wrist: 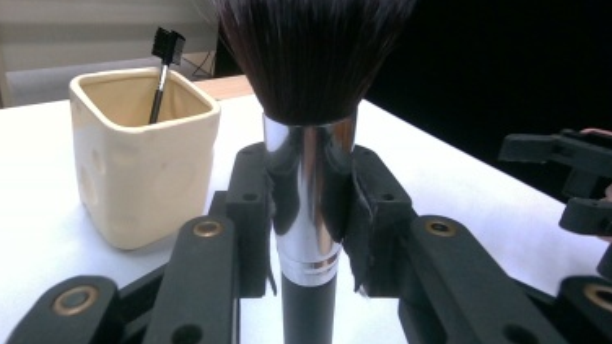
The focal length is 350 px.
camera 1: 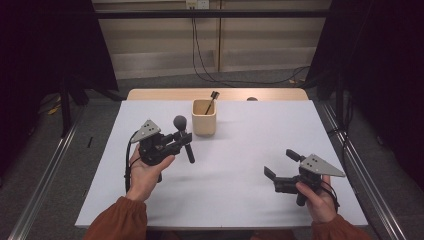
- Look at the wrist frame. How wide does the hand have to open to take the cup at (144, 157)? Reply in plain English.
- About 9.7 cm, judging by the image.
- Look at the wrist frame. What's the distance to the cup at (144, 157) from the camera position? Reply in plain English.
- That's 21.2 cm.
